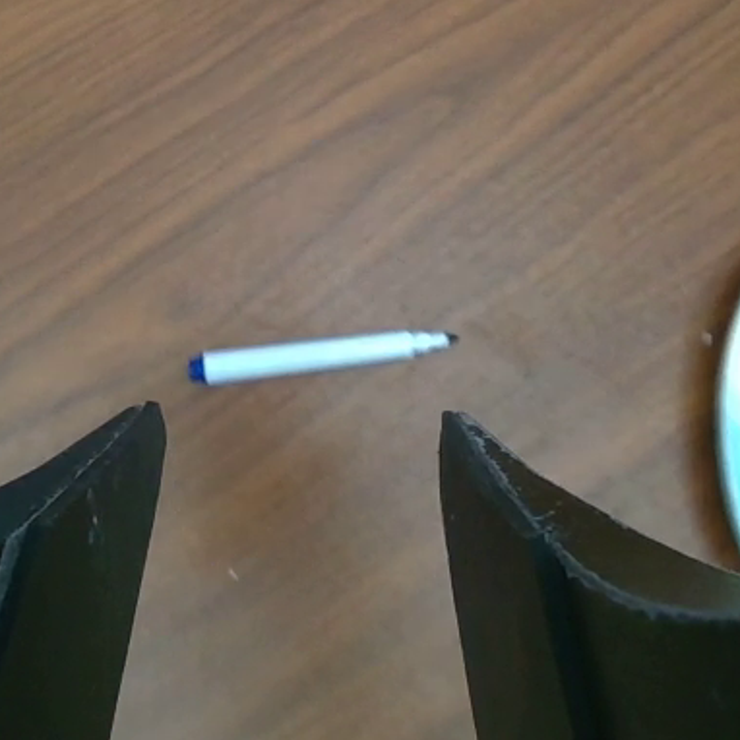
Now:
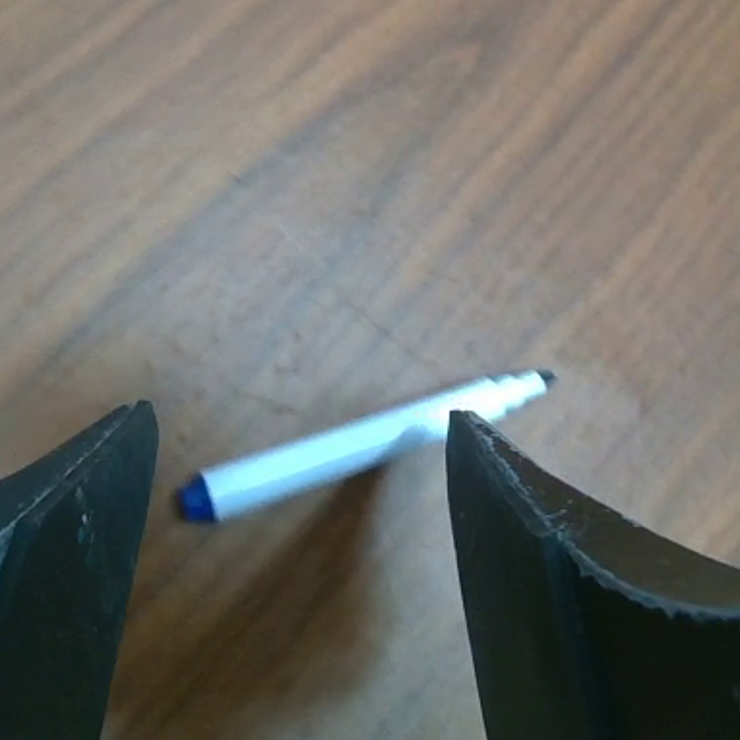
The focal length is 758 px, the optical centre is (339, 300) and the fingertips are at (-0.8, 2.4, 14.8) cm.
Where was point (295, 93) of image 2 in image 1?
[312, 121]
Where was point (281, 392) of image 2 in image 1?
[266, 314]
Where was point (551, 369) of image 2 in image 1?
[458, 333]
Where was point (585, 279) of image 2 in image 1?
[503, 276]
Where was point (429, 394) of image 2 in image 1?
[365, 333]
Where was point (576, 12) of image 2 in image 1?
[538, 81]
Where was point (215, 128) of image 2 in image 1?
[254, 139]
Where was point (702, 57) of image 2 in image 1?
[640, 123]
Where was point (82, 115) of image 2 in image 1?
[171, 120]
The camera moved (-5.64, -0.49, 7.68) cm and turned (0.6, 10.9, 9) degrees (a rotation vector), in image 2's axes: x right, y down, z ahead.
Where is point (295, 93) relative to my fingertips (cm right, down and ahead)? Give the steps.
Same point in image 1: (312, 121)
Lens distortion: small
Without the rotation = (312, 121) rotated by (-0.6, -10.9, -9) degrees = (137, 142)
Shift in x = 137 − 295 = -158 px
Pixels from centre = 137 − 339 = -202 px
Depth = (focal length × move right − pixels from centre × move ahead) / shift = (758 × (-5.64) − (-202) × 7.68) / (-158) = (-4275.12 − (-1551.36)) / (-158) = -2723.76 / (-158) = 17.2 cm
Right of the camera = (x − centre x) × depth / focal length = (295 − 339) × 17.2 / 758 = -1.0 cm
Down from the camera = (y − centre y) × depth / focal length = (93 − 300) × 17.2 / 758 = -4.7 cm
From the fingertips = (right, down, depth) − fingertips = (-1.0, -4.7, 17.2) − (-0.8, 2.4, 14.8) = (-0.2, -7.1, 2.4) cm
Would the fingertips close on that exact spot? no
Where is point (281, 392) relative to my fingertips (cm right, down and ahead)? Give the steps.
Same point in image 1: (266, 314)
Lens distortion: small
Without the rotation = (266, 314) rotated by (-0.6, -10.9, -9) degrees = (120, 346)
Shift in x = 120 − 281 = -161 px
Pixels from centre = 120 − 339 = -219 px
Depth = (focal length × move right − pixels from centre × move ahead) / shift = (758 × (-5.64) − (-219) × 7.68) / (-161) = (-4275.12 − (-1681.92)) / (-161) = -2593.2 / (-161) = 16.1 cm
Right of the camera = (x − centre x) × depth / focal length = (281 − 339) × 16.1 / 758 = -1.2 cm
Down from the camera = (y − centre y) × depth / focal length = (392 − 300) × 16.1 / 758 = 2.0 cm
From the fingertips = (right, down, depth) − fingertips = (-1.2, 2.0, 16.1) − (-0.8, 2.4, 14.8) = (-0.4, -0.4, 1.3) cm
Would the fingertips close on that exact spot? maybe
